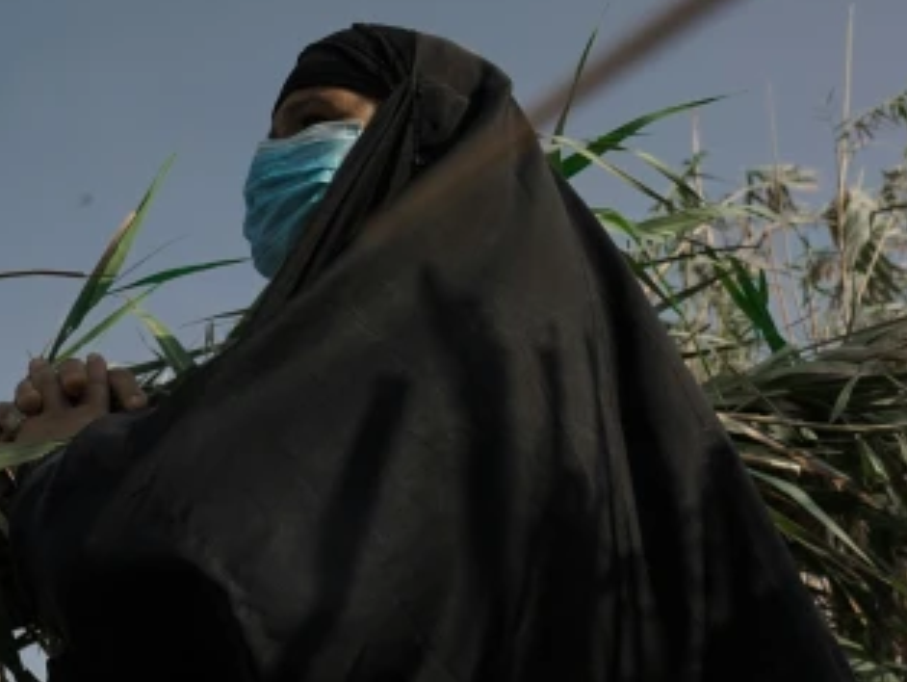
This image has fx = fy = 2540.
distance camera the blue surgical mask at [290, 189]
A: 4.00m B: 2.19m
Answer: B: 2.19m
